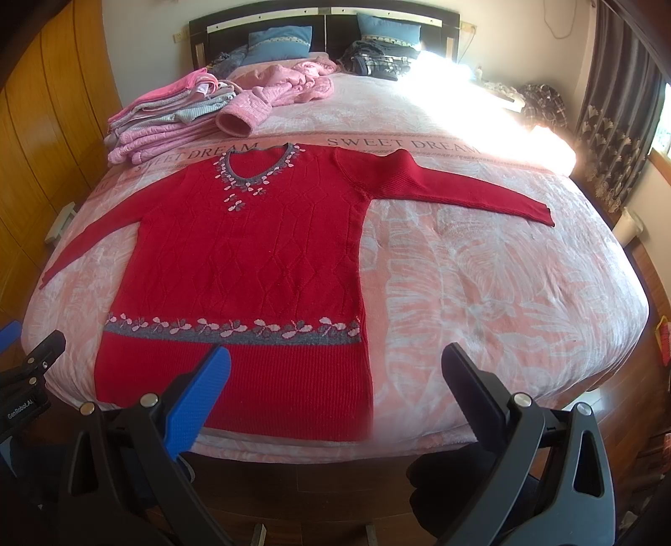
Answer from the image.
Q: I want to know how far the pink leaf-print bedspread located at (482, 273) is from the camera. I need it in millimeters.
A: Approximately 344 millimeters
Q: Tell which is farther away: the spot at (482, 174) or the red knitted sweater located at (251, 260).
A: The spot at (482, 174)
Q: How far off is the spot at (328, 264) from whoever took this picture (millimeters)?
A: Approximately 349 millimeters
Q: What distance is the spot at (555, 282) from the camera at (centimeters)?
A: Approximately 32.9 centimeters
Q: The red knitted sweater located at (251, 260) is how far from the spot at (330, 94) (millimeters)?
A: Approximately 816 millimeters
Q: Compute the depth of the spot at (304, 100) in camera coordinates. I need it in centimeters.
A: Approximately 76.1 centimeters
